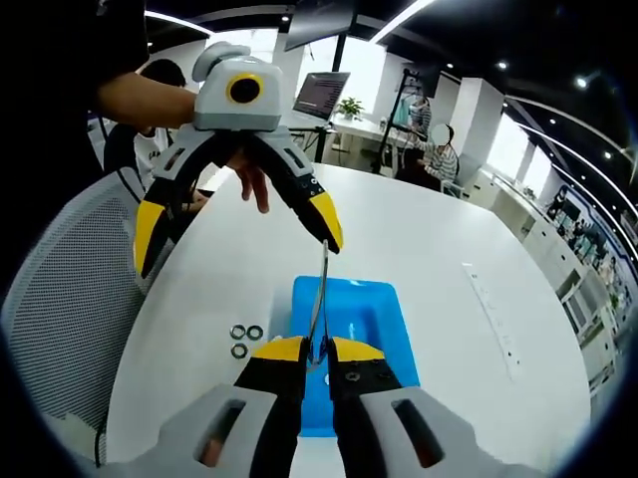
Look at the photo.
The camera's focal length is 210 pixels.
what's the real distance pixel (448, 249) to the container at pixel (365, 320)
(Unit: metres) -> ~0.321 m
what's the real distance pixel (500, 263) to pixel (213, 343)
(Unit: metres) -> ~0.708 m
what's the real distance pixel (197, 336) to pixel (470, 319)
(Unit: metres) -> ~0.417 m
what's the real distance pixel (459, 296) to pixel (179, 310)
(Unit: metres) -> ~0.454 m
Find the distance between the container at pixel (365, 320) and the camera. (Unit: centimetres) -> ~26.0 cm
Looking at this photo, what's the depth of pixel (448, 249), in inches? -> ~17.5 in
